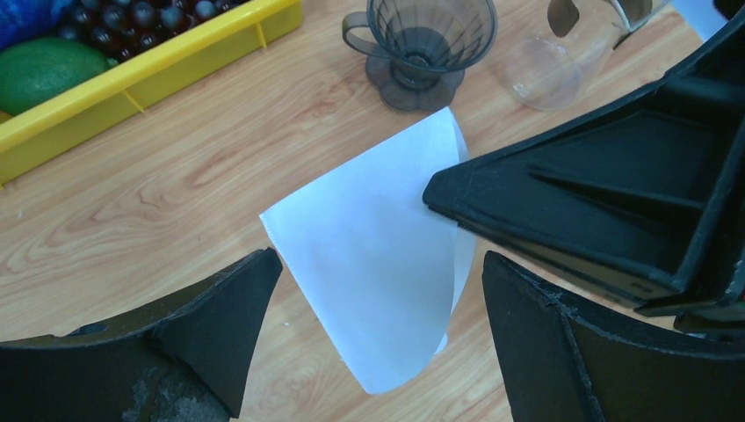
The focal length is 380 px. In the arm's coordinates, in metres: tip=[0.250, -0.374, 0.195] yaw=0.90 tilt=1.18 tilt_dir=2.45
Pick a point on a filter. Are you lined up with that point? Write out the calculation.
Filter: pixel (369, 255)
Going straight down, the gripper lands at: (375, 260)
Offset right in the picture ≈ -0.003 m
Offset up in the picture ≈ 0.002 m
Picture right, in the arm's axes = (cos(yaw), sin(yaw)) = (cos(0.90), sin(0.90)) = (0.622, 0.783)
Picture up, in the arm's axes = (-sin(yaw), cos(yaw)) = (-0.783, 0.622)
Move = offset right · picture right + offset up · picture up = -0.003 · (0.622, 0.783) + 0.002 · (-0.783, 0.622) = (-0.003, -0.001) m
Goal = tip + move = (0.250, -0.374) + (-0.003, -0.001) = (0.247, -0.375) m
Distance to move = √((-0.003)² + (-0.001)²) = 0.003 m
Lined up (within 0.02 m)? 0.003 < 0.02, so yes
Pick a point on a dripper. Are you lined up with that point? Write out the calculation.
Dripper: pixel (420, 44)
Going straight down, the gripper lands at: (375, 260)
Offset right in the picture ≈ 0.048 m
Offset up in the picture ≈ 0.229 m
Picture right, in the arm's axes = (cos(yaw), sin(yaw)) = (cos(0.90), sin(0.90)) = (0.622, 0.783)
Picture up, in the arm's axes = (-sin(yaw), cos(yaw)) = (-0.783, 0.622)
Move = offset right · picture right + offset up · picture up = 0.048 · (0.622, 0.783) + 0.229 · (-0.783, 0.622) = (-0.149, 0.180) m
Goal = tip + move = (0.250, -0.374) + (-0.149, 0.180) = (0.101, -0.194) m
Distance to move = √((-0.149)² + 0.180²) = 0.234 m
Lined up (within 0.02 m)? 0.234 ≥ 0.02, so no
